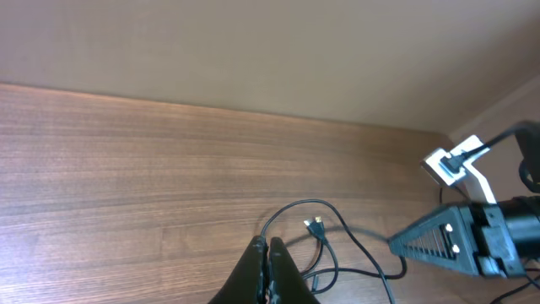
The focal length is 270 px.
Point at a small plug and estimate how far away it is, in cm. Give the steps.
Position in the image: (315, 225)
Endpoints: (312, 220), (321, 241)
Size in pixels = sqrt((321 - 312)**2 + (241 - 220)**2) = 23 px
True size ~ 4.6 cm
Distance = focal length * true size / size in pixels = 270 * 4.6 / 23 = 54.0 cm
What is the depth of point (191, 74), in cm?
55.3
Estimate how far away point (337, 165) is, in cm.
68.1
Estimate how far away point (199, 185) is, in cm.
51.5
